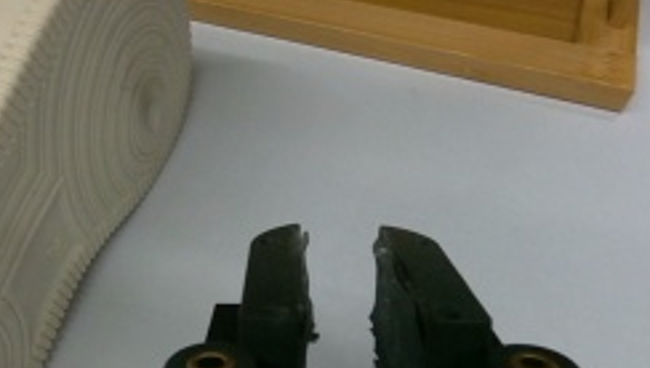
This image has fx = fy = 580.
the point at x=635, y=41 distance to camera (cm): 21.5
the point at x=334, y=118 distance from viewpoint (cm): 20.4
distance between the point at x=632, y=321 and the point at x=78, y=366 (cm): 14.5
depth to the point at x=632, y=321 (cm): 15.3
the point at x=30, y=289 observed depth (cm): 12.8
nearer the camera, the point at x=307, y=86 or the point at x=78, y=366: point at x=78, y=366
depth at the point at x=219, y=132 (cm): 19.9
